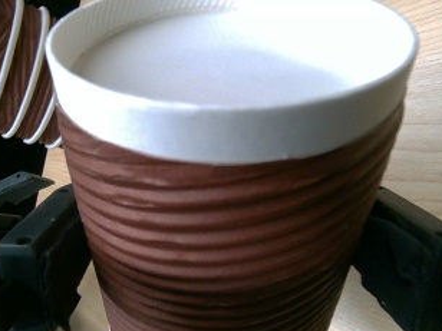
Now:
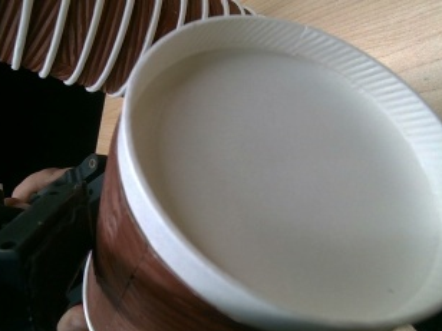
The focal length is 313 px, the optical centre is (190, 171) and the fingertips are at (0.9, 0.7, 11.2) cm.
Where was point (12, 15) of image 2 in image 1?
out of view
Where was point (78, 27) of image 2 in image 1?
[14, 95]
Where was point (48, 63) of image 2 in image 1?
out of view
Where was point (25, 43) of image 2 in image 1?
out of view
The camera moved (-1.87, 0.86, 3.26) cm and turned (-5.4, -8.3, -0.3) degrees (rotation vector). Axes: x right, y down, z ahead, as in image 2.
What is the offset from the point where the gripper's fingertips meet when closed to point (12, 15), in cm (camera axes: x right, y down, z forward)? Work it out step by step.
Match in image 1: out of view, so can't triangulate
Depth by eye ≈ 13.8 cm
Right of the camera = (x - centre x) · depth / focal length = (12 - 190) · 13.8 / 313 = -7.8 cm
Down from the camera = (y - centre y) · depth / focal length = (15 - 171) · 13.8 / 313 = -6.9 cm
Offset = (right, down, depth) - fingertips = (-7.8, -6.9, 13.8) - (0.9, 0.7, 11.2) = (-8.7, -7.6, 2.6) cm
Between the fingers? no
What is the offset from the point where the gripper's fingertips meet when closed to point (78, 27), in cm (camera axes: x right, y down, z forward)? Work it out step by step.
Match in image 1: (14, 95)
Lens distortion: small
Corrected for the turn = (14, 95) rotated by (5.4, 8.3, 0.3) degrees = (66, 68)
Parallax in y = 68 - 27 = 41 px
Pixels from centre = 68 - 171 = -103 px
Depth = (focal length · move down - pixels from centre · move ahead) / parallax = (313 · 0.86 - (-103) · 3.26) / 41 = (269.18 - (-335.78)) / 41 = 604.96 / 41 = 14.8 cm
Right of the camera = (x - centre x) · depth / focal length = (78 - 190) · 14.8 / 313 = -5.3 cm
Down from the camera = (y - centre y) · depth / focal length = (27 - 171) · 14.8 / 313 = -6.8 cm
Offset = (right, down, depth) - fingertips = (-5.3, -6.8, 14.8) - (0.9, 0.7, 11.2) = (-6.2, -7.5, 3.6) cm
Between the fingers? no
